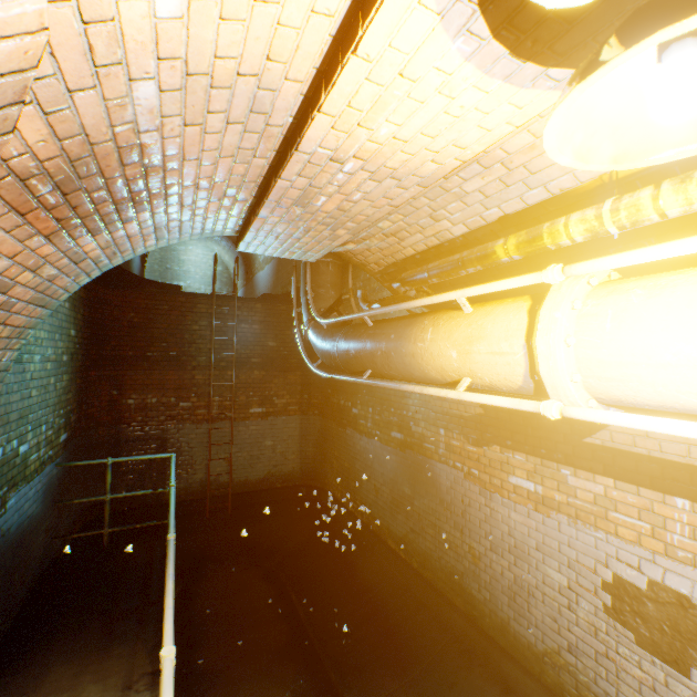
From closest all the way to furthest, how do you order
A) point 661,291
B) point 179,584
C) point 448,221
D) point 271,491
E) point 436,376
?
point 661,291 < point 436,376 < point 448,221 < point 179,584 < point 271,491

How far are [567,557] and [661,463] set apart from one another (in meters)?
1.25

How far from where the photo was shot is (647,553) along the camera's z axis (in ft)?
8.53

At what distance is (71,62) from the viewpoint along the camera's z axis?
1017mm

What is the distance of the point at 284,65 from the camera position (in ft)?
4.40

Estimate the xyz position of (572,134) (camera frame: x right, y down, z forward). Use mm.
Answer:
(560, -535, 888)

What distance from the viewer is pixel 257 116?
1618 mm

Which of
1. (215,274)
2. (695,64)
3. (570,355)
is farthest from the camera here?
(215,274)

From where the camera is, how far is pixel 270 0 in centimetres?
107

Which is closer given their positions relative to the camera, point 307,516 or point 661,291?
point 661,291

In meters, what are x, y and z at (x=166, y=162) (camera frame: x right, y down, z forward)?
(-0.90, -0.92, 1.76)

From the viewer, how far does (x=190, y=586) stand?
5.64 m

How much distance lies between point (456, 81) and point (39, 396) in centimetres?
503

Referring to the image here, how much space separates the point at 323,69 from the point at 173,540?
3.28 metres

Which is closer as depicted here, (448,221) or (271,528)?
(448,221)

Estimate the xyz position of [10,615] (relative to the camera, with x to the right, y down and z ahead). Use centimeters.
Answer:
(-335, 265, 349)

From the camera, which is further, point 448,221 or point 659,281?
point 448,221

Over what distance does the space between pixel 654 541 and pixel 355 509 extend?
16.4ft

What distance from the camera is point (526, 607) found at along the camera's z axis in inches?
137

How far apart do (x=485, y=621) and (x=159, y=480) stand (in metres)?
6.17

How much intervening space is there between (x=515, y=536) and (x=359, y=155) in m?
3.80

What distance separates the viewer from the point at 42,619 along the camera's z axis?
359cm

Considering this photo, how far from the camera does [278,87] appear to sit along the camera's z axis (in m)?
1.45
